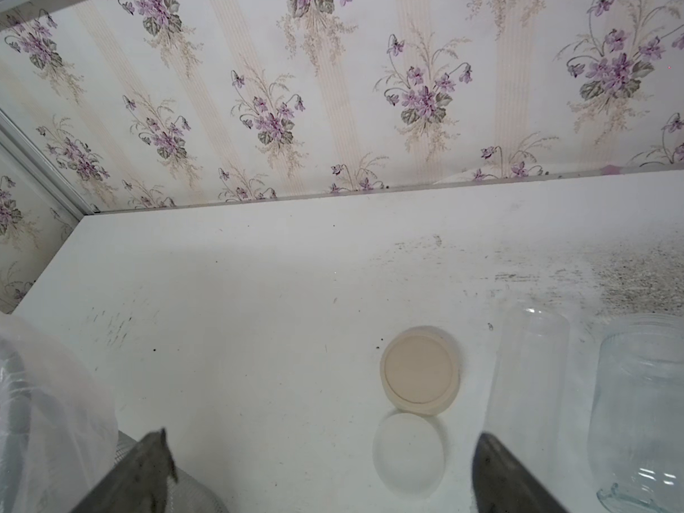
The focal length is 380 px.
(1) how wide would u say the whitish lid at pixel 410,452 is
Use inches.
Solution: 2.7 inches.
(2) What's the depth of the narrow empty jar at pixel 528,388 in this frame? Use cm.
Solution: 36.8 centimeters.
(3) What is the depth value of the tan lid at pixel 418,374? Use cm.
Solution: 39.9 centimeters.
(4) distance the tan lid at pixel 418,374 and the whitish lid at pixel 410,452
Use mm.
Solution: 71 millimeters.
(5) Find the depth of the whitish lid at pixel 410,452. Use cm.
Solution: 36.3 centimeters.
